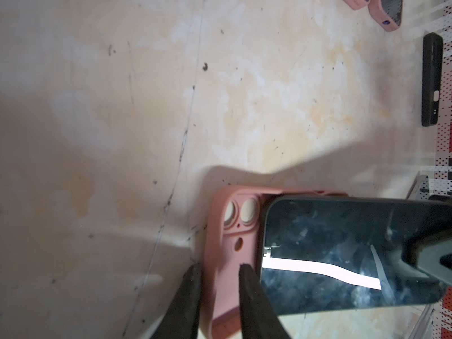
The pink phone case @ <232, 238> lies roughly 2 centimetres from the fingertips.
